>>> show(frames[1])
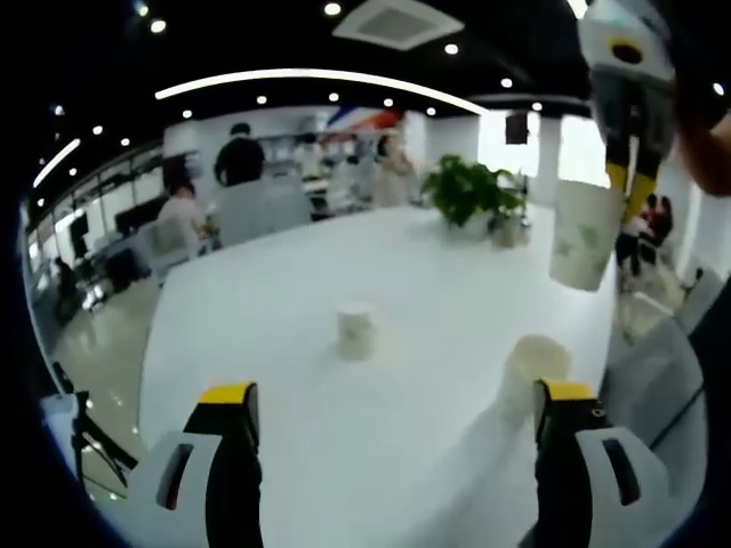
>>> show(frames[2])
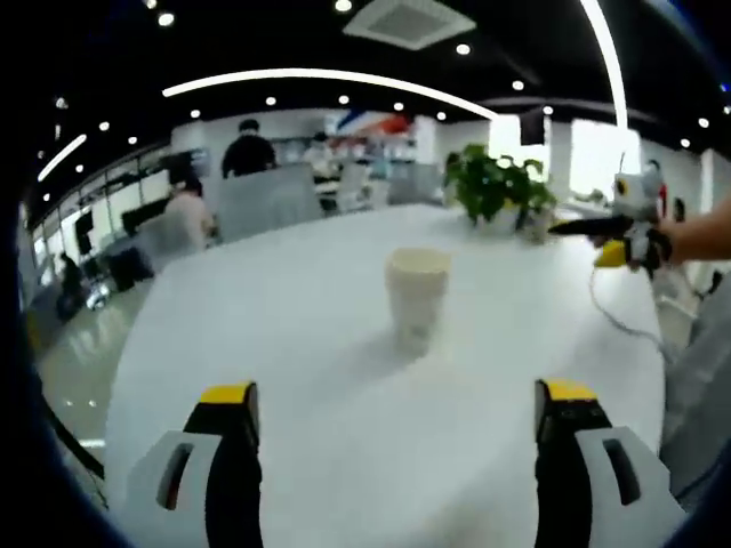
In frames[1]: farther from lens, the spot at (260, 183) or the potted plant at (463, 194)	The spot at (260, 183).
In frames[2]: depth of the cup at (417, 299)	24.9 cm.
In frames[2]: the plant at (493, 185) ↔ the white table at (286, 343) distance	67.9 cm.
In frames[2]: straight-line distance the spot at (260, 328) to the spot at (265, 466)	22.5 cm.
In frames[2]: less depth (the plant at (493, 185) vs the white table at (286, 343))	The white table.
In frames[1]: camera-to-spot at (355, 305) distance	35.5 cm.
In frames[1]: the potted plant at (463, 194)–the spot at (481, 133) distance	594.2 cm.
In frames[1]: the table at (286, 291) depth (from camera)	55.2 cm.
